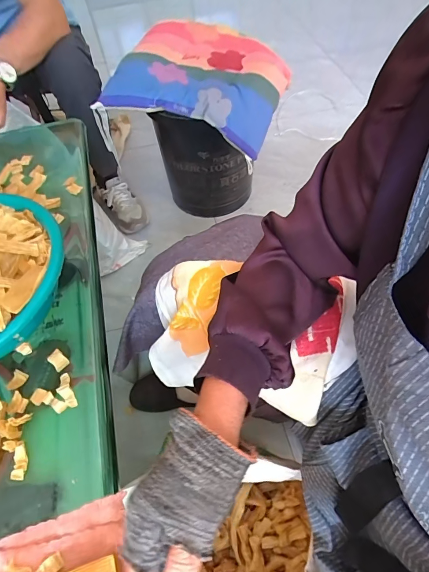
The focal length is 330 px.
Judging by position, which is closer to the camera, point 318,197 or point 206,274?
point 318,197

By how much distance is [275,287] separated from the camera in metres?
0.328

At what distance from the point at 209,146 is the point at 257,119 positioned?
0.155 meters

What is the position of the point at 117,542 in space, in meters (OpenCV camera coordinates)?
(-0.092, 0.245, 0.318)

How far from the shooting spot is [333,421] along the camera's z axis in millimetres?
393

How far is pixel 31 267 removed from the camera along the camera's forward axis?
0.421m

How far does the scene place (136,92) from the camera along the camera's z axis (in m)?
0.799

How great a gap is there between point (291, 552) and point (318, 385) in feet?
1.249

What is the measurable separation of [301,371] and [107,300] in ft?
2.367

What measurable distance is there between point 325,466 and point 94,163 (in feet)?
3.160

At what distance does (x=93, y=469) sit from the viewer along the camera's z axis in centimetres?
65.7

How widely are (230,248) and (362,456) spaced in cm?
43.6

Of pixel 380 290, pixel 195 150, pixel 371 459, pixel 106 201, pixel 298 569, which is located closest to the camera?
pixel 380 290

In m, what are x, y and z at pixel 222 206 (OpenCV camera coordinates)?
(0.028, -0.275, 1.144)

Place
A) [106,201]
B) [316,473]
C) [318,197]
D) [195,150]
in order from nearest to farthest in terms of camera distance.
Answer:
[318,197] < [316,473] < [195,150] < [106,201]

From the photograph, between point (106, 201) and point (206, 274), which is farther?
point (106, 201)

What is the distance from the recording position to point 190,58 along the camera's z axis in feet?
3.052

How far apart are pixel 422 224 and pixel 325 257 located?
3.65 inches

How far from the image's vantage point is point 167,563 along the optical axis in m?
0.222

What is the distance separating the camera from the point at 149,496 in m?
0.224

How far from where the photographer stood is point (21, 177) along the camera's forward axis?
62.0cm

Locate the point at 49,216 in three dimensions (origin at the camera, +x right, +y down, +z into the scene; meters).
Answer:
(-0.218, -0.092, 0.441)

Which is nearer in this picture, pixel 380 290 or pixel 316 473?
pixel 380 290
